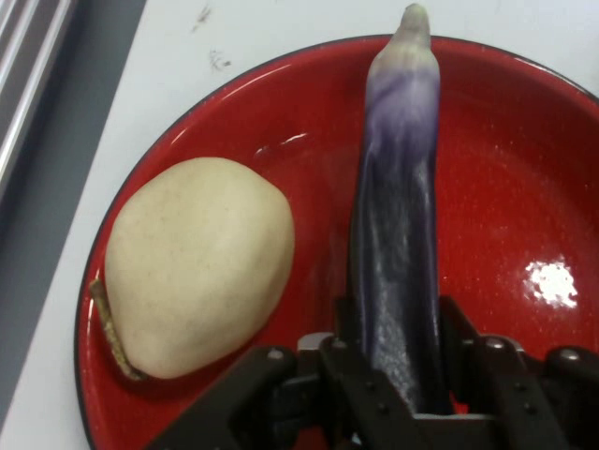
more remote of the red plate located at 505,168 and the long purple eggplant located at 398,234:
the red plate
breadth of the pale yellow pear-like fruit located at 197,266:
3.3 inches
estimated depth of the pale yellow pear-like fruit located at 197,266:
8.0 inches
